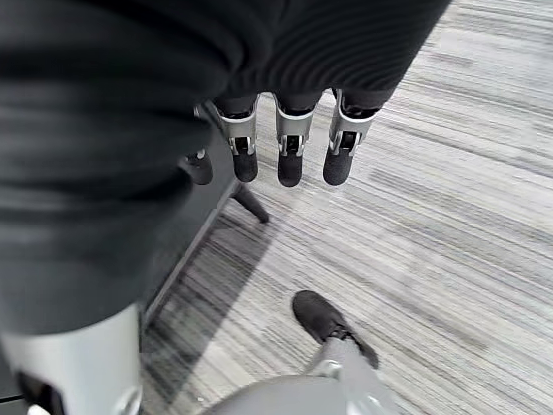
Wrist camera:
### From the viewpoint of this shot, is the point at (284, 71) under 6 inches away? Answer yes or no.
Yes

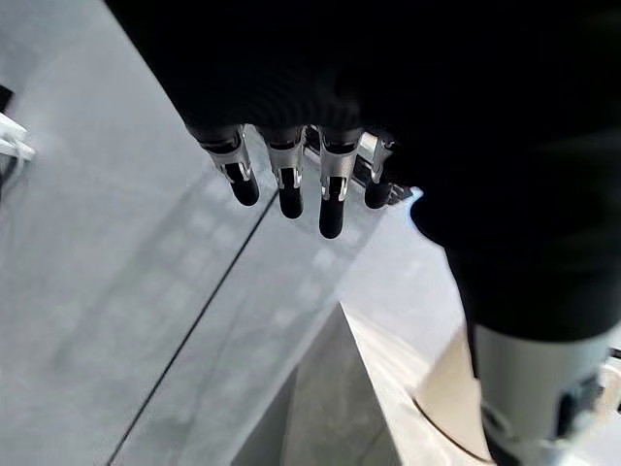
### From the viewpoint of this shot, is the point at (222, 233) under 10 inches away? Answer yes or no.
No

